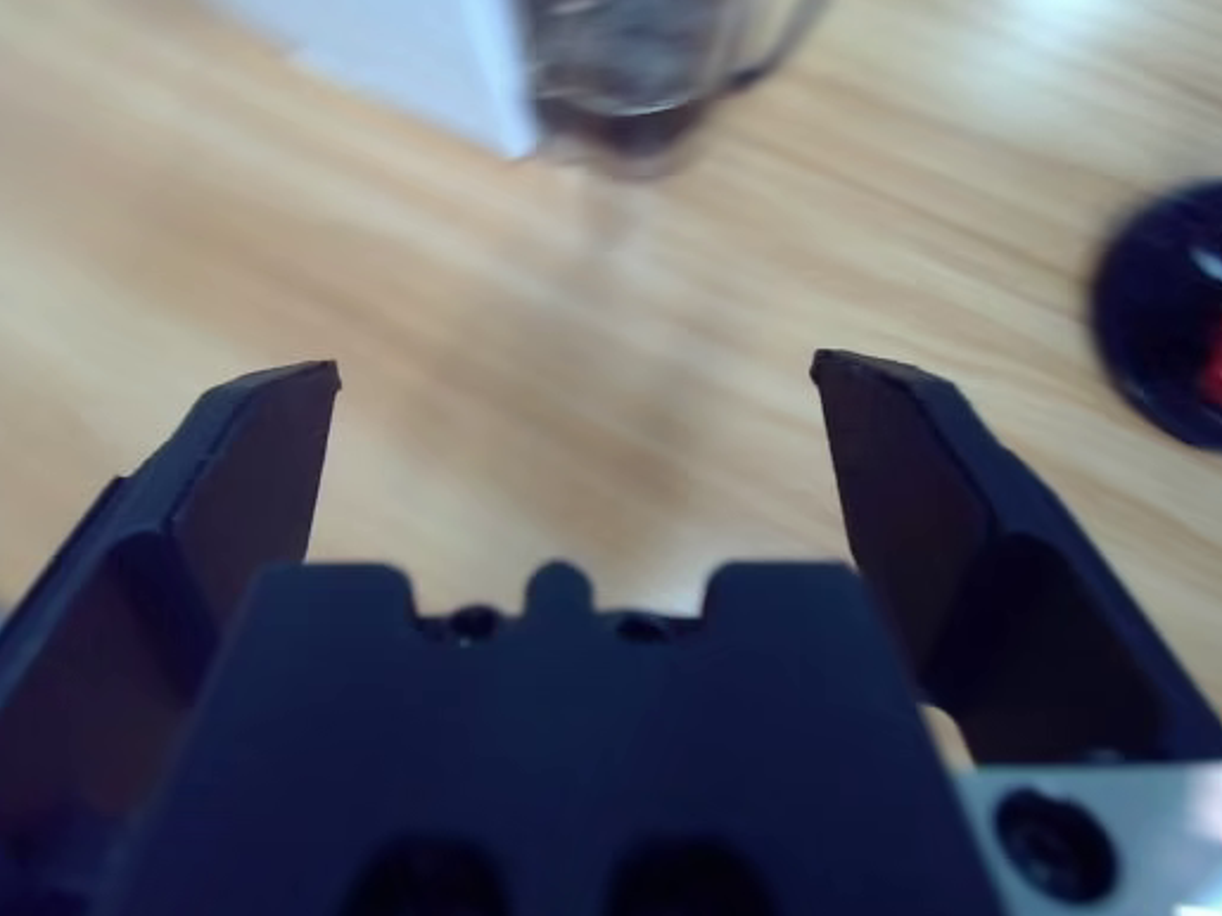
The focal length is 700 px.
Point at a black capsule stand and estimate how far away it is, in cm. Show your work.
Location: (1201, 304)
Edges: (1193, 186), (1193, 444)
Size in the image = 444 - 186 = 258 px
Real size ≈ 10.1 cm
Depth = focal length · real size / size in the image = 700 · 10.1 / 258 = 27.4 cm
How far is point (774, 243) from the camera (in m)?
0.29
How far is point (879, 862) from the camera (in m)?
0.04
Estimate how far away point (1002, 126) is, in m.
0.29
